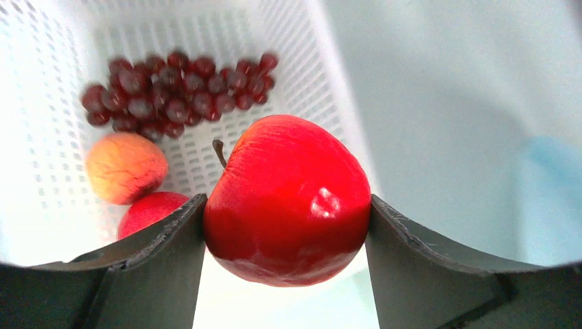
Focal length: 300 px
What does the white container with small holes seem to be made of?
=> It seems to be made of plastic.
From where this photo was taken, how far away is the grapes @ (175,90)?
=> about 10.9 inches
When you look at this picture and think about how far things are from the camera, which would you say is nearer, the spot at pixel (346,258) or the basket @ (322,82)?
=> the spot at pixel (346,258)
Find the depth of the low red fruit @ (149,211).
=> about 9.6 inches
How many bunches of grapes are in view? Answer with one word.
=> One
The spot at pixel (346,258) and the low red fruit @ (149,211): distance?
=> about 7.4 inches
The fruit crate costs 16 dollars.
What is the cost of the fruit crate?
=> 16 dollars
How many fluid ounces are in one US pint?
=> There are 16 US fluid ounces in one US pint.
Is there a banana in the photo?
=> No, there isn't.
